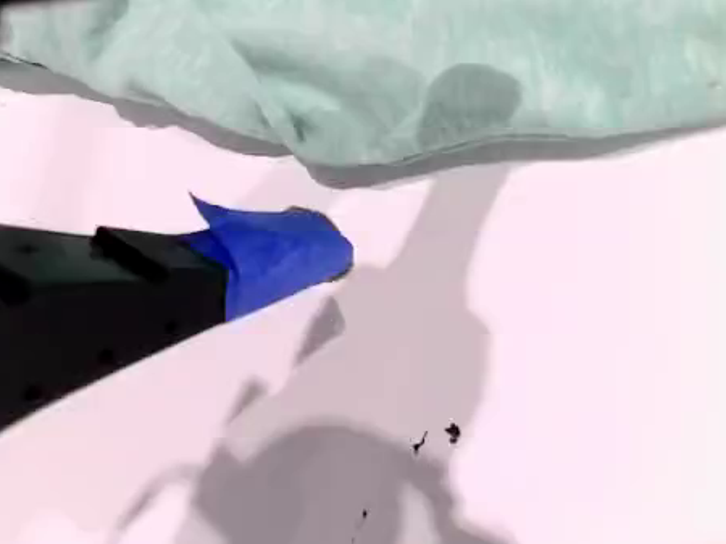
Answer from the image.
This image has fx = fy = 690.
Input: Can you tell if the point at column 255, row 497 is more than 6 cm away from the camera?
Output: Yes
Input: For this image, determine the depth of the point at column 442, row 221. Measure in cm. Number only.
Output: 13.8
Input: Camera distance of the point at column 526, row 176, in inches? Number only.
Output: 5.1
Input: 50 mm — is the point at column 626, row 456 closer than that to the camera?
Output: No
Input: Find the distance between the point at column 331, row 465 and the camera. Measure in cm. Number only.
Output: 14.0
